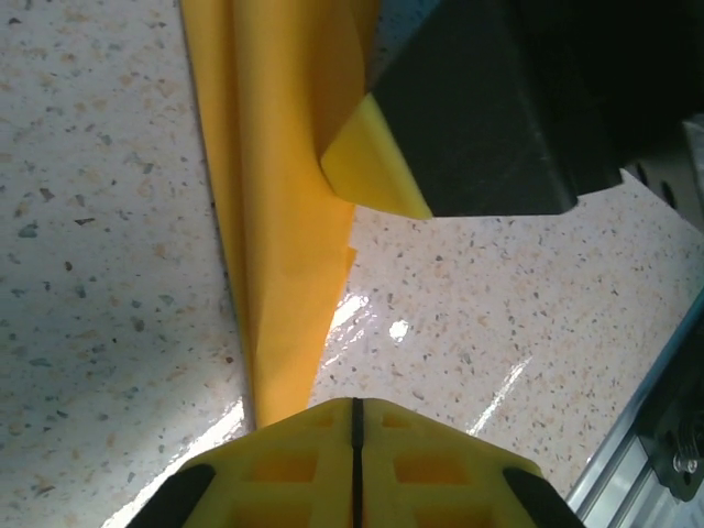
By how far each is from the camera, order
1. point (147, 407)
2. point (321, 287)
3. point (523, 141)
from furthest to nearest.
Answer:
point (321, 287) > point (147, 407) > point (523, 141)

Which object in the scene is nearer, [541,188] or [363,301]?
[541,188]

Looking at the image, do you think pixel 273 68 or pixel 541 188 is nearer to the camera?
pixel 541 188

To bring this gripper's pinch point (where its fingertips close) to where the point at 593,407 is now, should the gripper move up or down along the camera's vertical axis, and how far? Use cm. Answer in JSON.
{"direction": "down", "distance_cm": 4.0}

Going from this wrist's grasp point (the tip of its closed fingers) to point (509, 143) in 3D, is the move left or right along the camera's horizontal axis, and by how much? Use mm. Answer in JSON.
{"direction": "right", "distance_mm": 35}

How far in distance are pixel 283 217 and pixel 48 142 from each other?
2.43 inches

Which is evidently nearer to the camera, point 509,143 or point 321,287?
point 509,143

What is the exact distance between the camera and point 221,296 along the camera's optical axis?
12.7 centimetres

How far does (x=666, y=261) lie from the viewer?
24.5 centimetres

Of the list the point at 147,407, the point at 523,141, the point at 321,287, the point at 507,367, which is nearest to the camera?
the point at 523,141

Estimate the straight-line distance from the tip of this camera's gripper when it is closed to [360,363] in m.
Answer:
0.057

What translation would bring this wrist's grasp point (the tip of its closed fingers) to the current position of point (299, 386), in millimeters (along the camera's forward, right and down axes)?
(45, -18, 6)

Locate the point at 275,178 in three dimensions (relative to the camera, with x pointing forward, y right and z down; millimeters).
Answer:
(126, -23, -25)

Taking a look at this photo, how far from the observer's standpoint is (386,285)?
0.506 feet

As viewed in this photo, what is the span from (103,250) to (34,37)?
53 millimetres

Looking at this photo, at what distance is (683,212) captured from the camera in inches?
3.34

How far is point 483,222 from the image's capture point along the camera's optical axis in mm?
175

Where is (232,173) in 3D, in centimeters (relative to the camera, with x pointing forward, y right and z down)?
(12.5, -3.5, -2.6)

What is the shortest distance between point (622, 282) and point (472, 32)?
18.9 cm

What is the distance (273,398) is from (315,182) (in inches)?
2.73

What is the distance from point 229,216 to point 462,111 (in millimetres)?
71

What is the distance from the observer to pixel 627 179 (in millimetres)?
222

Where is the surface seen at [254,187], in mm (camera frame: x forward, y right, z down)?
(125, -28, -22)

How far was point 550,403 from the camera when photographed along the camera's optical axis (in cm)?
20.1

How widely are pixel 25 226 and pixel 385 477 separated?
0.337 feet

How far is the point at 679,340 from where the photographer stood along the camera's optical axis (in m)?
0.256

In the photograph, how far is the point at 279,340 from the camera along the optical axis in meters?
0.133
